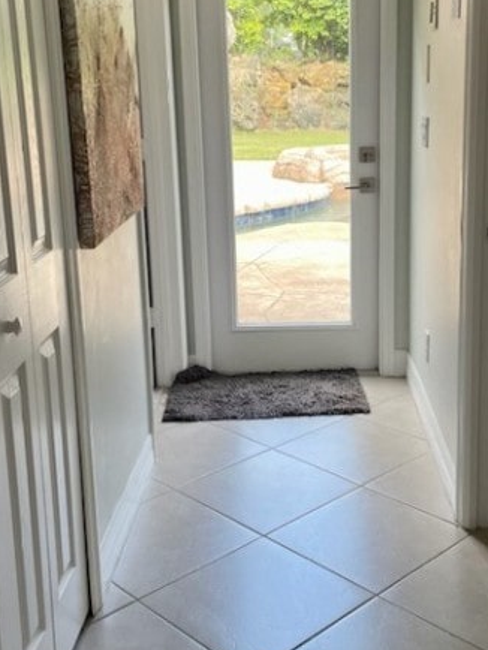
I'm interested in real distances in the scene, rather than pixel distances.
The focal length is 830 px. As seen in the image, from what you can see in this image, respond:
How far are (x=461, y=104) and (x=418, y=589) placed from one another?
1.43m

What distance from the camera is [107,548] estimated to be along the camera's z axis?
2.49m

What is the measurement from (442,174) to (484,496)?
1092 millimetres

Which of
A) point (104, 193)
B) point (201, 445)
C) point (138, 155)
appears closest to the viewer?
point (104, 193)

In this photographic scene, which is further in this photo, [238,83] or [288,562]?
[238,83]

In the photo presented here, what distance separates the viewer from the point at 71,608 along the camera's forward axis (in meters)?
2.19

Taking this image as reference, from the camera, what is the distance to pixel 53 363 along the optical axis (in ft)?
6.65

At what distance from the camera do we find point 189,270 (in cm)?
389

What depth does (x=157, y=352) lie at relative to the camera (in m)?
3.92

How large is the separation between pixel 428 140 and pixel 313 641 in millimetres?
1841

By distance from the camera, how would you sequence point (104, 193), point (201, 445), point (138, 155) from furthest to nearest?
point (201, 445) → point (138, 155) → point (104, 193)

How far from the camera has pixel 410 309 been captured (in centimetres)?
378

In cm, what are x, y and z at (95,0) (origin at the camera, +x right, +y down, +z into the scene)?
(-39, -86, 217)

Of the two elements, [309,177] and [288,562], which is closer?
[288,562]

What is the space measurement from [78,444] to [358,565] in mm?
908

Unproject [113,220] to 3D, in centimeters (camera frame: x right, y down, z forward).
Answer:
(-36, -29, 233)

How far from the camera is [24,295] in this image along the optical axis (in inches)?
71.1

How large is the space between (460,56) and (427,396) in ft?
4.75

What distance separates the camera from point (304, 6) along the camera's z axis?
140 inches

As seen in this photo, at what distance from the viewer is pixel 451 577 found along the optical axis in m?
2.41

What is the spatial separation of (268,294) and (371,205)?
647mm

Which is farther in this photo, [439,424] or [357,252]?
[357,252]

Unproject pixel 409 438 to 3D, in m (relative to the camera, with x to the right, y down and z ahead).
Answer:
(0.66, 0.45, 3.30)
